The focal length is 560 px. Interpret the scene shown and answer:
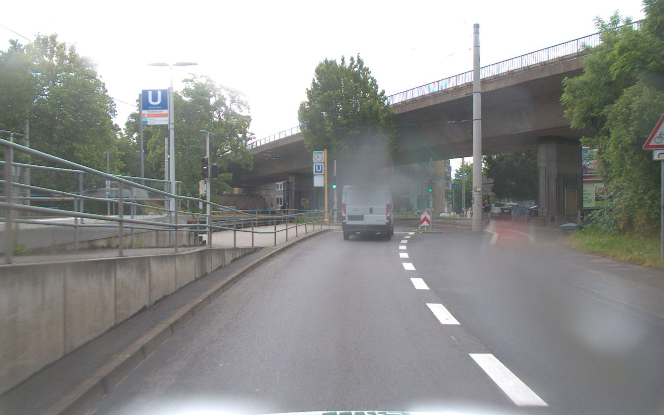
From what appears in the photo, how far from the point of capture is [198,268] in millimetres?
9688

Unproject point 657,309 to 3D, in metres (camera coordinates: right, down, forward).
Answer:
(4.51, 1.41, 7.86)

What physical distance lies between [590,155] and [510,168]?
43497 mm

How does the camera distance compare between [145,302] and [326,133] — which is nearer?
[145,302]

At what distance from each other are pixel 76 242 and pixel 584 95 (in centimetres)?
1820

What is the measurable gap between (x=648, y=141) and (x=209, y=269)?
379 inches

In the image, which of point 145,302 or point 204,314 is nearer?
point 145,302

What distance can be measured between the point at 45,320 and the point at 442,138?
153 ft

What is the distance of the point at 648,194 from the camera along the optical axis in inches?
606

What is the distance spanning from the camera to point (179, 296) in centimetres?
812

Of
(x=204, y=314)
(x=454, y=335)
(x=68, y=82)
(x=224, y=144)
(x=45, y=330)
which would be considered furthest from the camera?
(x=224, y=144)

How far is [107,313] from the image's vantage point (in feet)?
18.9

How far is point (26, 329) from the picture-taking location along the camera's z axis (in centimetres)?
411

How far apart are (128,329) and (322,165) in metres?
32.2

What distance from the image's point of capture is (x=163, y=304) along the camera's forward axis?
7509 mm

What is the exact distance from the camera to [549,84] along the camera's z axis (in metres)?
36.7

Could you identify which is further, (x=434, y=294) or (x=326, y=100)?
(x=326, y=100)

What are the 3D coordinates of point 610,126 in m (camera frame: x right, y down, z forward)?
(7.34, -2.00, 15.03)

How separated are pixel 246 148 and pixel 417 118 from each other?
28097 mm

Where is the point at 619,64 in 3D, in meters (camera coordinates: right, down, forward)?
(9.13, -4.29, 18.06)

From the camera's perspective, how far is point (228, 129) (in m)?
65.1

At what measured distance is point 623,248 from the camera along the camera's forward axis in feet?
49.1

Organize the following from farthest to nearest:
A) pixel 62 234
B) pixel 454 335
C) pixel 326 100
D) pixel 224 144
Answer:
1. pixel 224 144
2. pixel 326 100
3. pixel 62 234
4. pixel 454 335
